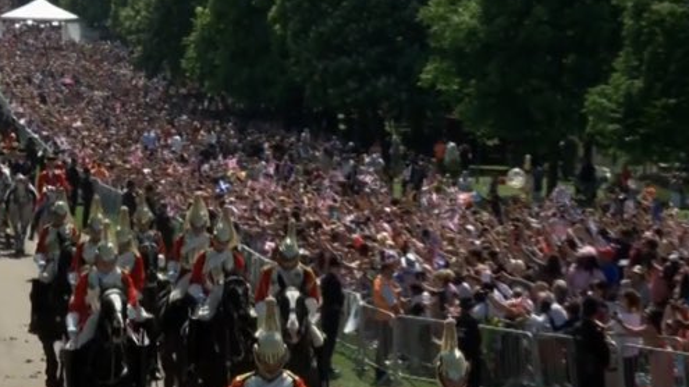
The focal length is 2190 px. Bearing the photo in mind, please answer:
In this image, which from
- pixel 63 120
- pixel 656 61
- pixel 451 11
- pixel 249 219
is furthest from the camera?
pixel 63 120

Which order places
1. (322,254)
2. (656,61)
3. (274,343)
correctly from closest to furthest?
(274,343), (322,254), (656,61)

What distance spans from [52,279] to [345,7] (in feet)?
122

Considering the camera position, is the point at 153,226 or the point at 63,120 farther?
the point at 63,120

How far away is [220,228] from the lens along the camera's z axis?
2235 centimetres

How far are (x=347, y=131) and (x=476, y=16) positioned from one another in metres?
14.1

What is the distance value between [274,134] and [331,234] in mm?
32060

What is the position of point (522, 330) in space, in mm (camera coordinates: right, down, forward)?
(1986, 1529, 24389)

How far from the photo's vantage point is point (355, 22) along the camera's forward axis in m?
62.3

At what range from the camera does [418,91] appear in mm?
61121

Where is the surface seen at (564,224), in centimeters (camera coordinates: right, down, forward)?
(283, 40, 2816)

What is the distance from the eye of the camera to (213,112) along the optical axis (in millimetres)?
76836

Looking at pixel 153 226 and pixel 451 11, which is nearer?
pixel 153 226

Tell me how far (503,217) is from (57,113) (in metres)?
41.2

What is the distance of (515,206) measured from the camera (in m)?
32.3

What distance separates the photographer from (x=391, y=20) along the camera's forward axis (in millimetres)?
61785

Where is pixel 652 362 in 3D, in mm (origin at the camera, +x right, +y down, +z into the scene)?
(3187, 1753, 22689)

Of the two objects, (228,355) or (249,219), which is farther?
(249,219)

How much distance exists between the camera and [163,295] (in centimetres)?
2486

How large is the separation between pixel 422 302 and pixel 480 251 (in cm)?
96

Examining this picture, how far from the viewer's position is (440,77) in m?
56.0

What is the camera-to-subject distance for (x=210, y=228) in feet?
94.5

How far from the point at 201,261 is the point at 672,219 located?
8.44m
